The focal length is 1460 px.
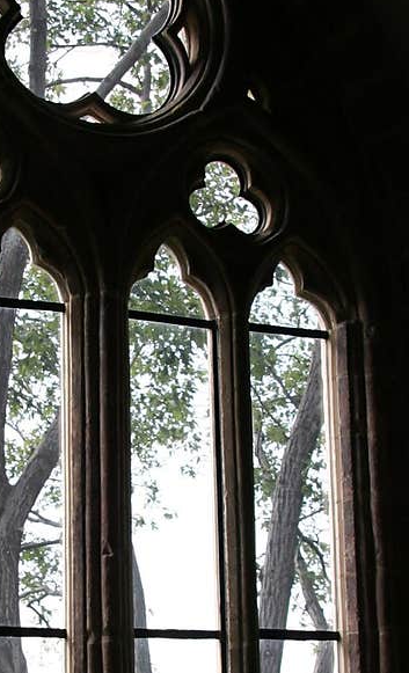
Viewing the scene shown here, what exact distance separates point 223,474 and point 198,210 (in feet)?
2.77

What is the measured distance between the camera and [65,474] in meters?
4.09

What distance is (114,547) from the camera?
4.00m

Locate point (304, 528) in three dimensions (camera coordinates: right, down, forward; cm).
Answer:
(30, 58, 439)

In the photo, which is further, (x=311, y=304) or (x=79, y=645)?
(x=311, y=304)

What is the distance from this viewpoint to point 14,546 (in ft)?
13.0

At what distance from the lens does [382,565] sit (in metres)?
4.36

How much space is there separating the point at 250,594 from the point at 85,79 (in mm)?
1663

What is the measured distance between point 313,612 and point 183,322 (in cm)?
95

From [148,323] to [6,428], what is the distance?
59cm

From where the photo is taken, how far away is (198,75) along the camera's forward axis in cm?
464

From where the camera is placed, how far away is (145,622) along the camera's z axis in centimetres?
408

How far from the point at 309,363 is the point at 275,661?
951 mm

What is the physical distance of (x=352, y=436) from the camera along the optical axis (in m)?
4.49

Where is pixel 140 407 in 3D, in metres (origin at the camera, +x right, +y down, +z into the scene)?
(-0.19, 0.21, 4.31)

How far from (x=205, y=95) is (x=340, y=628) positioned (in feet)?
5.49

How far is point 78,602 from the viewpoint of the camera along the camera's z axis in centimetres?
396

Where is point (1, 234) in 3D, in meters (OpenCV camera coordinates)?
(-0.58, -0.29, 4.24)

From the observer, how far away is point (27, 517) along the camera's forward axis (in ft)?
13.2
